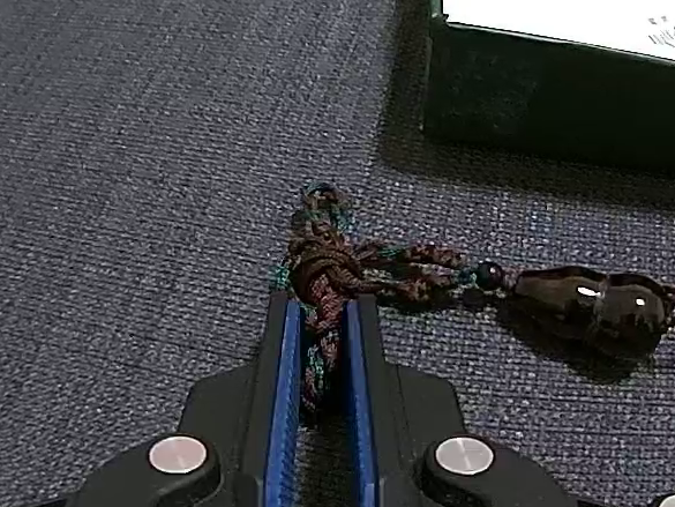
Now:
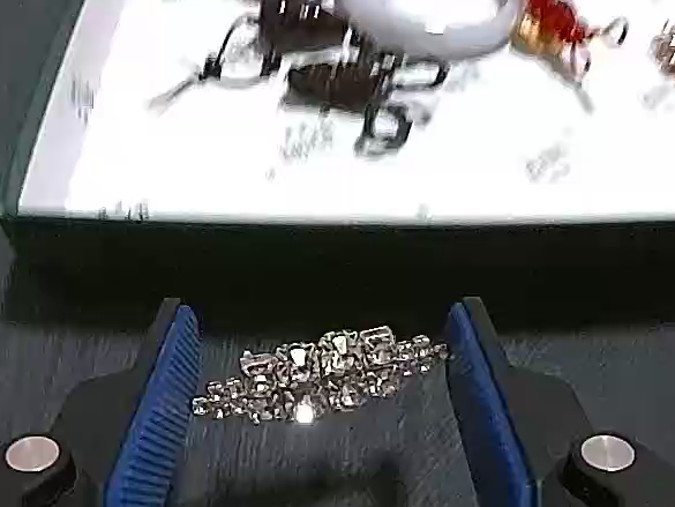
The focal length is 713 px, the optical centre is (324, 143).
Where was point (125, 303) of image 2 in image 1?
[522, 157]
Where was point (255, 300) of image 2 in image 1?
[660, 169]
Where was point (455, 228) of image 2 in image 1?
out of view
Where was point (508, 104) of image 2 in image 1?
out of view
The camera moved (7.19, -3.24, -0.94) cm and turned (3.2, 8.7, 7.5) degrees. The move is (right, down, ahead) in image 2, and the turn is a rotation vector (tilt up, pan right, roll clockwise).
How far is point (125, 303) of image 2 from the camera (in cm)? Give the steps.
Match in image 1: (522, 157)
Lens distortion: too large to triangulate
Depth by eye ≈ 17.3 cm
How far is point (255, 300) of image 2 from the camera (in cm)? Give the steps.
Match in image 1: (660, 169)
Lens distortion: too large to triangulate
Depth by eye ≈ 17.2 cm
